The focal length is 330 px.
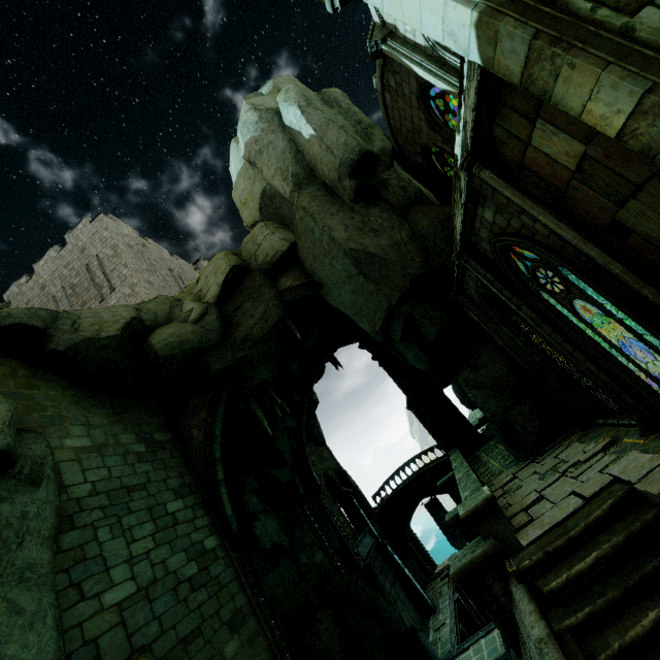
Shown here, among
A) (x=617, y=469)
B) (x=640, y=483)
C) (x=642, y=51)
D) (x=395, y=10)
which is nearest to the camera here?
(x=642, y=51)

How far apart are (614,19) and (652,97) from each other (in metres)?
0.68

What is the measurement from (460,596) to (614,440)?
915 inches

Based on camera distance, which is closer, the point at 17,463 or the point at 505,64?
the point at 505,64

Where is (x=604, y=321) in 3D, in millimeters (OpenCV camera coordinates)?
(6044, -193, 7258)

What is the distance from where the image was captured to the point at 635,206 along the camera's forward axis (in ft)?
13.3

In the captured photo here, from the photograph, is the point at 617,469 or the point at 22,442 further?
the point at 22,442

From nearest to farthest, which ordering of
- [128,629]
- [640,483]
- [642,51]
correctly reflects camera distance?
[642,51] < [640,483] < [128,629]

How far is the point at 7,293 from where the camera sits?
24000 millimetres

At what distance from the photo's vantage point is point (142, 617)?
911 cm

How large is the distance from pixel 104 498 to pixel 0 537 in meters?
3.03

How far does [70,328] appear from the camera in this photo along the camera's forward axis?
40.4ft

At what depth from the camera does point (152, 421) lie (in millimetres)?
14633

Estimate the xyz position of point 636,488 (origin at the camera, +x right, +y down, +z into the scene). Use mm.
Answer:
(5128, 2646, 5516)

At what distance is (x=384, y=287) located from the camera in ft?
41.8

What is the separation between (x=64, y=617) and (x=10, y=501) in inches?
120

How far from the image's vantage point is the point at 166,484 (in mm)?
12898

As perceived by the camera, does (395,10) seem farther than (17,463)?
No

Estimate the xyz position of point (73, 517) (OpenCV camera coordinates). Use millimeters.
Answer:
(-7311, 5340, 9414)

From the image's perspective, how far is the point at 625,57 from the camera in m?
2.59

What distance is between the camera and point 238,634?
11.1m

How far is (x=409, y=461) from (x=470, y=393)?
23.7 m

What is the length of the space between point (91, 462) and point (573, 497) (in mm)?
13635
